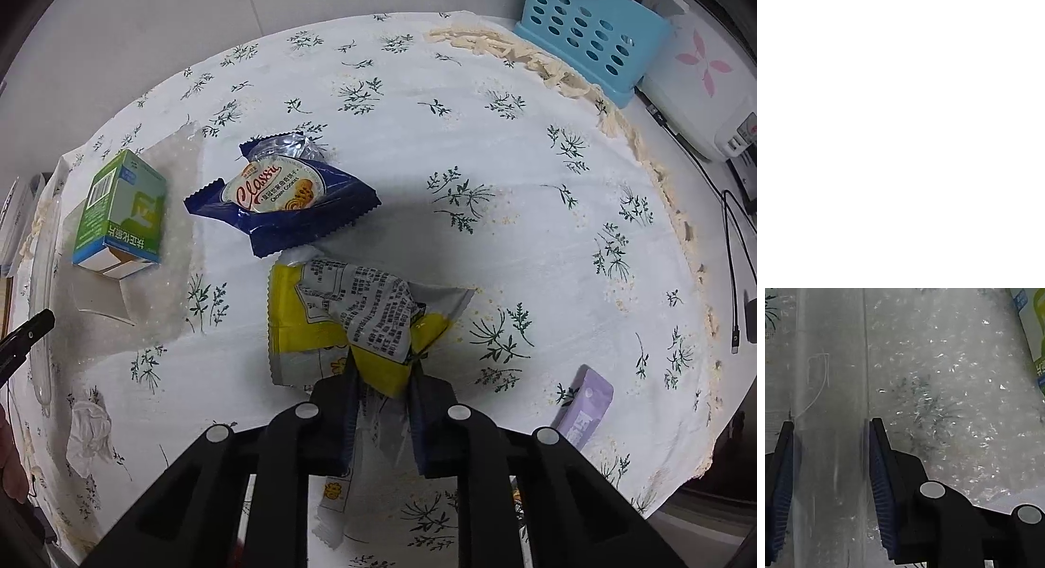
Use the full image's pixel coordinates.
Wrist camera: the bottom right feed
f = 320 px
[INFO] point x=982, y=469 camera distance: 17.1 cm.
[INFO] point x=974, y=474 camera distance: 17.0 cm.
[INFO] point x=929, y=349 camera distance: 17.4 cm.
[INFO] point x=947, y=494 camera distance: 8.1 cm.
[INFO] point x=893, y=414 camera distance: 16.4 cm.
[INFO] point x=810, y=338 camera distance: 14.9 cm.
